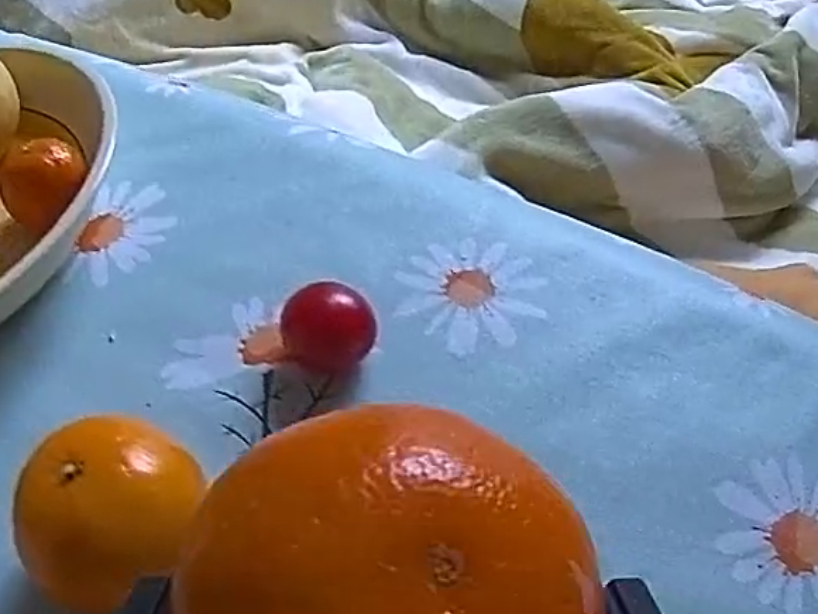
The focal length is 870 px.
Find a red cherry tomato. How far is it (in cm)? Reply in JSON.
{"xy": [323, 323], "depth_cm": 28.1}
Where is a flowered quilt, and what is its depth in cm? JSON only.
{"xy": [581, 11], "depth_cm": 66.6}
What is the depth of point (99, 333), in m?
0.31
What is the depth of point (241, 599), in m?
0.10
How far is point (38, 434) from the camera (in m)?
0.28
